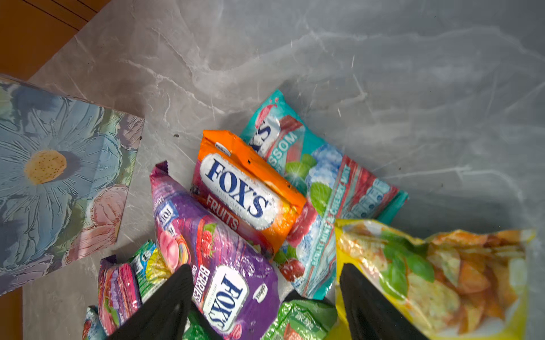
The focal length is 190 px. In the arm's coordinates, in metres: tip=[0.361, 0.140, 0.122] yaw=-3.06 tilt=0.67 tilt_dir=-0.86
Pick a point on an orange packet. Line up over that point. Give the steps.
Orange packet: at (241, 189)
Going straight down, the gripper lands at: (305, 234)
Gap right in the image ~ -0.057 m
Gap up in the image ~ 0.036 m
Image right, in the arm's axes = (cos(yaw), sin(yaw)) = (cos(-3.06), sin(-3.06)) = (-0.997, -0.082)
Image up, in the arm's axes = (-sin(yaw), cos(yaw)) = (0.082, -0.997)
Move = gap right * image right + gap up * image up = -0.057 * (-0.997, -0.082) + 0.036 * (0.082, -0.997) = (0.060, -0.031) m
Goal = tip + move = (0.361, 0.140) + (0.060, -0.031) = (0.421, 0.109) m
Distance to move = sqrt(0.060**2 + (-0.031)**2) = 0.068 m
Already lined up (within 0.02 m)? 0.068 >= 0.02, so no
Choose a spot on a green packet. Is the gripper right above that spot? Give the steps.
Green packet: at (305, 320)
Going straight down, the gripper lands at: (305, 234)
Gap right in the image ~ -0.007 m
Gap up in the image ~ -0.086 m
Image right, in the arm's axes = (cos(yaw), sin(yaw)) = (cos(-3.06), sin(-3.06)) = (-0.997, -0.082)
Image up, in the arm's axes = (-sin(yaw), cos(yaw)) = (0.082, -0.997)
Move = gap right * image right + gap up * image up = -0.007 * (-0.997, -0.082) + (-0.086) * (0.082, -0.997) = (0.000, 0.086) m
Goal = tip + move = (0.361, 0.140) + (0.000, 0.086) = (0.361, 0.226) m
Distance to move = sqrt(0.000**2 + 0.086**2) = 0.086 m
Lined up (within 0.02 m)? 0.086 >= 0.02, so no
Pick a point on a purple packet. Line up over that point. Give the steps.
Purple packet: at (235, 280)
Going straight down, the gripper lands at: (305, 234)
Gap right in the image ~ -0.053 m
Gap up in the image ~ -0.036 m
Image right, in the arm's axes = (cos(yaw), sin(yaw)) = (cos(-3.06), sin(-3.06)) = (-0.997, -0.082)
Image up, in the arm's axes = (-sin(yaw), cos(yaw)) = (0.082, -0.997)
Move = gap right * image right + gap up * image up = -0.053 * (-0.997, -0.082) + (-0.036) * (0.082, -0.997) = (0.050, 0.040) m
Goal = tip + move = (0.361, 0.140) + (0.050, 0.040) = (0.411, 0.180) m
Distance to move = sqrt(0.050**2 + 0.040**2) = 0.064 m
Already lined up (within 0.02 m)? 0.064 >= 0.02, so no
